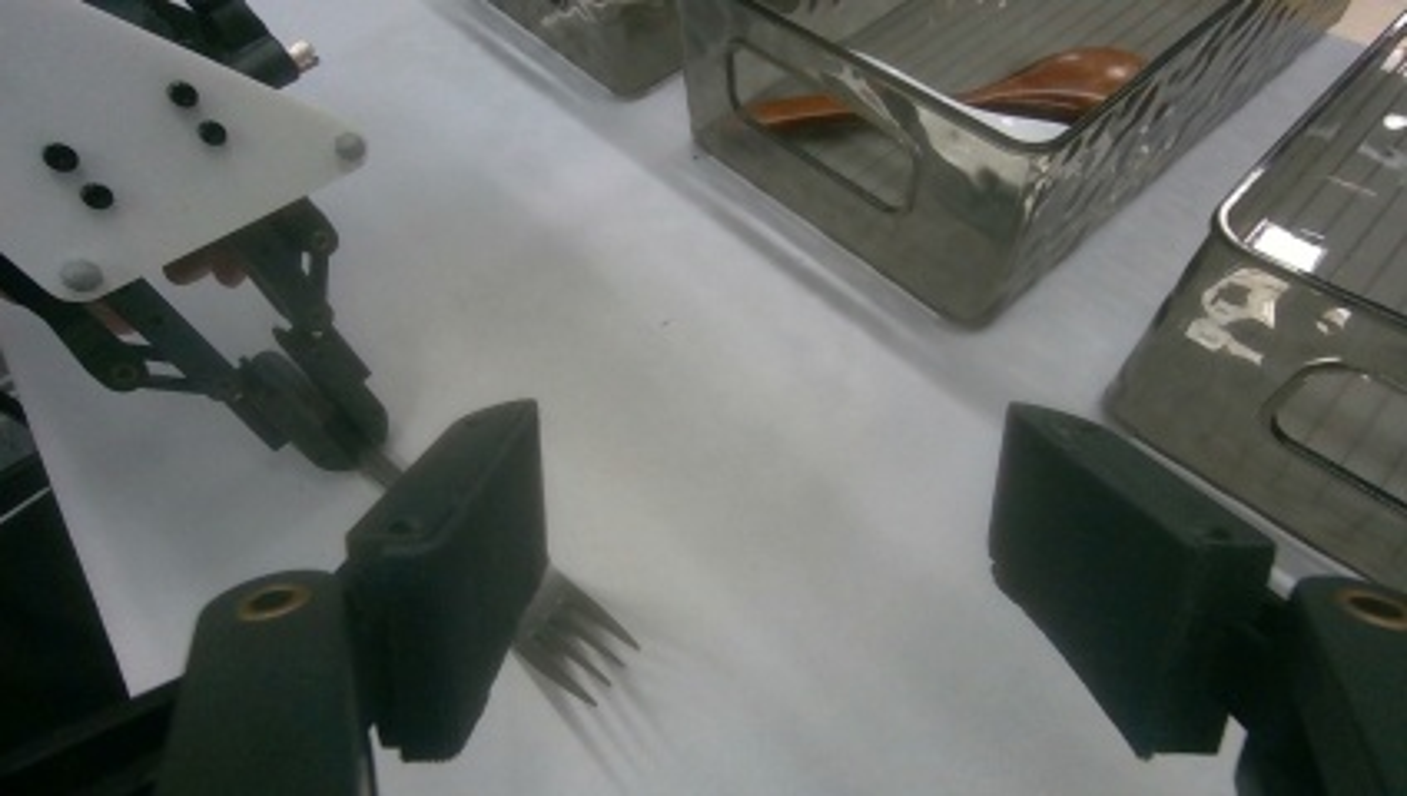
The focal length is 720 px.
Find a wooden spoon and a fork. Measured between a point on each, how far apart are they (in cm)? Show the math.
Wooden spoon: at (1053, 91), depth ≈ 28.5 cm
Fork: at (569, 628), depth ≈ 20.2 cm
Offset across the image ≈ 25.7 cm
Depth offset = 28.5 − 20.2 = 8.3 cm
Distance = √(offset across the image² + depth offset²) = √(25.7² + 8.3²) = 27.0 cm
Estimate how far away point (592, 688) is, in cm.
19.4
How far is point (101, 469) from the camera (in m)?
0.246
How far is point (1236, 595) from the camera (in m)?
0.067
